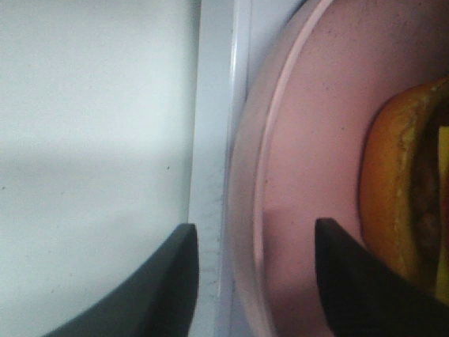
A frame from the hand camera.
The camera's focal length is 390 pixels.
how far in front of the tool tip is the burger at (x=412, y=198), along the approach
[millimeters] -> 56
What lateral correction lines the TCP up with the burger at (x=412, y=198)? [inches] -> right: 2.9
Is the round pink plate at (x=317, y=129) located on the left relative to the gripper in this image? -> nope
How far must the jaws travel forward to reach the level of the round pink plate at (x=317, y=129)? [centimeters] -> 7.3
